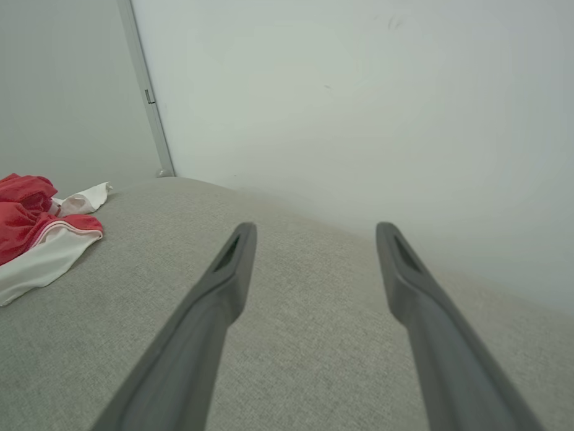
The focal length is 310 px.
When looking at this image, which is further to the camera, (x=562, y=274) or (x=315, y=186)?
(x=315, y=186)

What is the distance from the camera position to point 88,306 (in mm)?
294

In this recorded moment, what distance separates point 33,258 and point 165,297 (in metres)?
0.15

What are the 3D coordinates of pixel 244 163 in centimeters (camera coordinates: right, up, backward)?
(-10.0, 12.4, -72.2)

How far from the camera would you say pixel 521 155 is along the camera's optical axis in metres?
0.36

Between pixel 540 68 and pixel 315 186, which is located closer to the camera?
pixel 540 68

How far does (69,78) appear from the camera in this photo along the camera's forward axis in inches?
28.25

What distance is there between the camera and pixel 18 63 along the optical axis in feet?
2.12

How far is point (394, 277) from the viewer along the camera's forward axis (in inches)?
3.25

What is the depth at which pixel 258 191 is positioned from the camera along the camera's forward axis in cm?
72.6

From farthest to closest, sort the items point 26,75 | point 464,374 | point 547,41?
point 26,75 → point 547,41 → point 464,374

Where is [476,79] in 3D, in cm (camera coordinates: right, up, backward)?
(24.0, 17.3, -35.9)

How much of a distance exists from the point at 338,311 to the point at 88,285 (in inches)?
10.03

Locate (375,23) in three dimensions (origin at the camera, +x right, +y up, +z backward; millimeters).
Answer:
(125, 272, -412)

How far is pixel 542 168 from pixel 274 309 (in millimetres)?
369

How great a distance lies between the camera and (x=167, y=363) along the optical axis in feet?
0.21

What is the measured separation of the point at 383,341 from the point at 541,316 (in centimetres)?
17.1

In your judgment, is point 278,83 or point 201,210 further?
point 278,83

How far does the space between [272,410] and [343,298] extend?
119 mm

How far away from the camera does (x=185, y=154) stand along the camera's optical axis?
0.88m

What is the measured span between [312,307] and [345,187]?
1.060 feet

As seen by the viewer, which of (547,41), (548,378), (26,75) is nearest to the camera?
(548,378)

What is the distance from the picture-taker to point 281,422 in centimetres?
19.3
